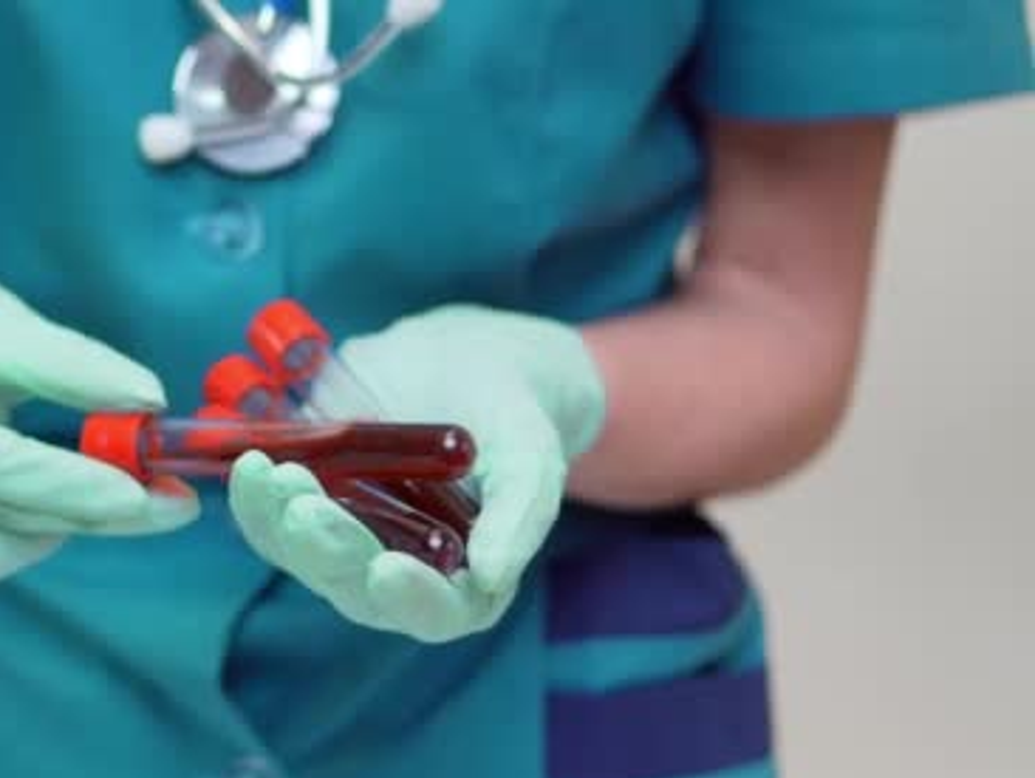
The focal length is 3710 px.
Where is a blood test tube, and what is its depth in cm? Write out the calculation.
Pixel: (281, 445)
Endpoints: (80, 439), (473, 454)
Size in the image = √((473 − 80)² + (454 − 439)²) = 393 px
Actual size ≈ 10.4 cm
Distance = focal length × actual size ÷ size in the image = 3710 × 10.4 ÷ 393 = 98.2 cm
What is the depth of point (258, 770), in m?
1.12
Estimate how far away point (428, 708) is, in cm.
114.7
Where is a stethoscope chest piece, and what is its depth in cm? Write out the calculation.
Pixel: (255, 100)
Endpoints: (185, 123), (332, 66)
Size in the image = √((332 − 185)² + (123 − 66)²) = 158 px
Actual size ≈ 4.6 cm
Distance = focal length × actual size ÷ size in the image = 3710 × 4.6 ÷ 158 = 108.0 cm
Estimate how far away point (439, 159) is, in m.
1.08
